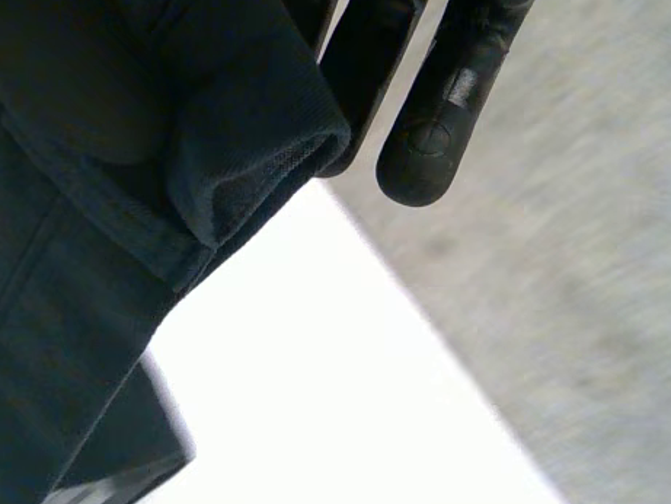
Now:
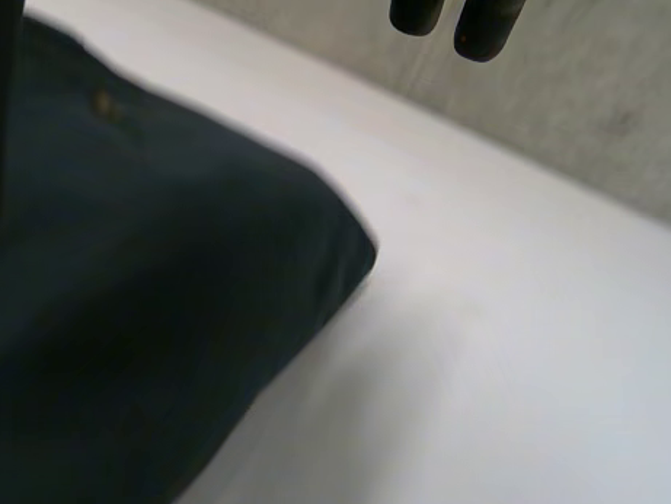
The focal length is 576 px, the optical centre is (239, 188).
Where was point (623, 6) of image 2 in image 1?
[477, 162]
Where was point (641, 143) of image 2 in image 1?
[446, 268]
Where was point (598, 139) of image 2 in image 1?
[421, 251]
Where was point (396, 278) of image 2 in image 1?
[185, 310]
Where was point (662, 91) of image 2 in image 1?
[475, 237]
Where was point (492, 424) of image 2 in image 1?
[187, 435]
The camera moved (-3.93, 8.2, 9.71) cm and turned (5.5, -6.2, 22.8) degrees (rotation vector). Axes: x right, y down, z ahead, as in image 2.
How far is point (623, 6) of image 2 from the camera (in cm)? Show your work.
Same point in image 1: (477, 162)
Lens distortion: small
With the camera's turn undone = (477, 162) rotated by (-5.5, 6.2, -22.8) degrees = (530, 109)
Shift in y = 109 - 6 = 103 px
Pixels from centre = 109 - 188 = -79 px
Depth = (focal length * move down - pixels from centre * move ahead) / shift = (576 * 8.2 - (-79) * 9.71) / 103 = (4723.2 - (-767.09)) / 103 = 5490.29 / 103 = 53.3 cm
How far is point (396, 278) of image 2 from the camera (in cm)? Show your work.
Same point in image 1: (185, 310)
Lens distortion: small
With the camera's turn undone = (185, 310) rotated by (-5.5, 6.2, -22.8) degrees = (309, 367)
Shift in y = 367 - 278 = 89 px
Pixels from centre = 367 - 188 = 179 px
Depth = (focal length * move down - pixels from centre * move ahead) / shift = (576 * 8.2 - 179 * 9.71) / 89 = (4723.2 - 1738.09) / 89 = 2985.11 / 89 = 33.5 cm
